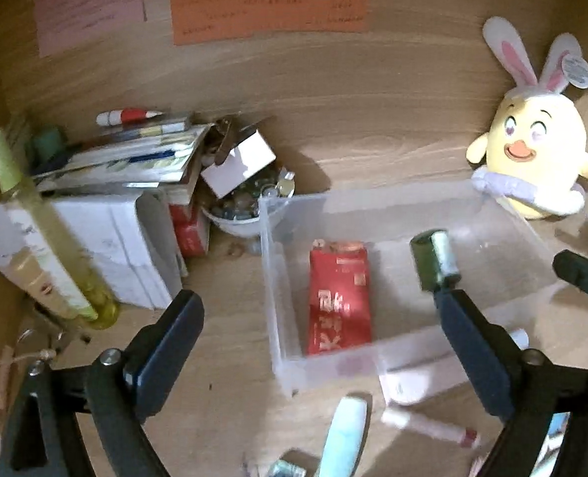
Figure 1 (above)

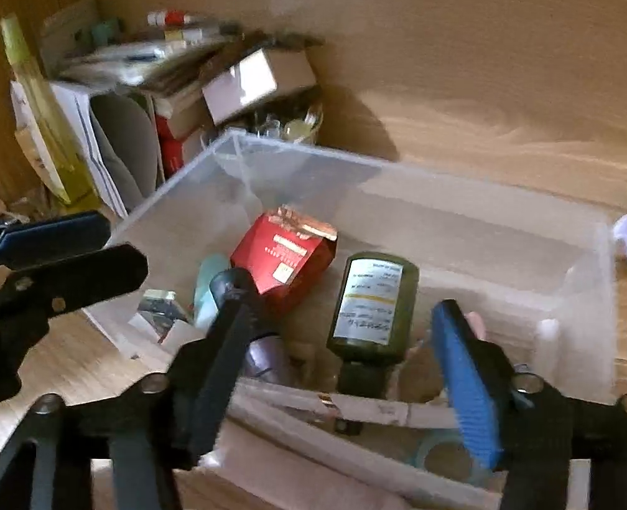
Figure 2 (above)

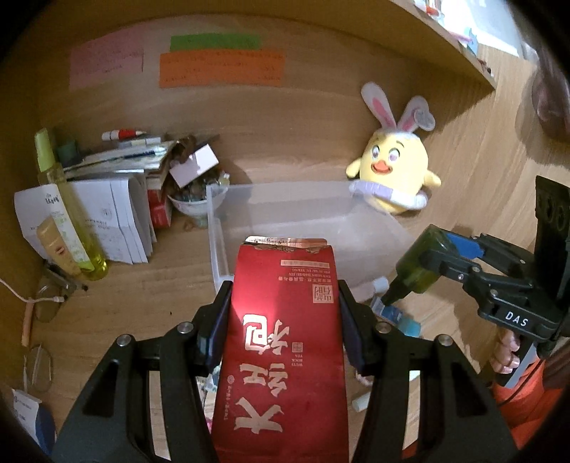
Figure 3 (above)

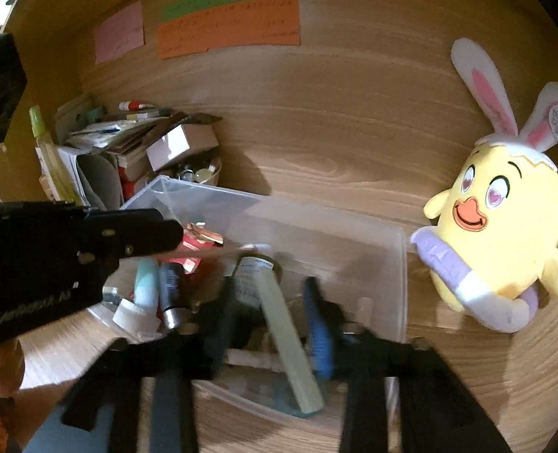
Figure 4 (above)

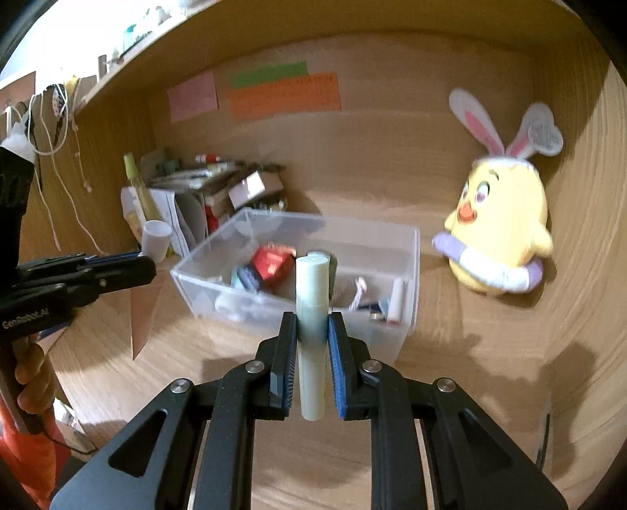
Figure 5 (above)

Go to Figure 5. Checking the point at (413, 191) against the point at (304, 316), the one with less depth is the point at (304, 316).
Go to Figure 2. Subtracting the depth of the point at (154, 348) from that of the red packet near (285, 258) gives 0.09 meters.
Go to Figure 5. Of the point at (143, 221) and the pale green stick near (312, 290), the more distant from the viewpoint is the point at (143, 221).
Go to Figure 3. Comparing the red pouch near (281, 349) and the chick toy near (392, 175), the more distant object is the chick toy.
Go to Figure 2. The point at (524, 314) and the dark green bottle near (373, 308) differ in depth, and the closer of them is the dark green bottle near (373, 308).
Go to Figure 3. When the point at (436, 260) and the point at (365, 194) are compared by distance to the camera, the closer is the point at (436, 260).
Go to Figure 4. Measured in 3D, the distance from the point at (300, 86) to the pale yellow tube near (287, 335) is 0.25 meters.
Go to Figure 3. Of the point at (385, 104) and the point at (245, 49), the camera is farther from the point at (385, 104).
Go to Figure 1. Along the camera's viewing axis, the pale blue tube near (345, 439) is 0.18 meters out.
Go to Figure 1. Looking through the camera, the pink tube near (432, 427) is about 0.18 meters away.
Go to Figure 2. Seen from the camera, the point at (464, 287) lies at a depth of 0.24 meters.
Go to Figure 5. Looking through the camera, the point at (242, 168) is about 0.41 meters away.
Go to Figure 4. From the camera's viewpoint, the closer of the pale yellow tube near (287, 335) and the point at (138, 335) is the pale yellow tube near (287, 335).
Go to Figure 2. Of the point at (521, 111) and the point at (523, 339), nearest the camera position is the point at (523, 339).
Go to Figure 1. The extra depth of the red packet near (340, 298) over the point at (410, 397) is 0.06 meters.
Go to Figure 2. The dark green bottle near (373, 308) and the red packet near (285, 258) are 0.08 meters apart.
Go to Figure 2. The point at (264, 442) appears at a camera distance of 0.18 meters.
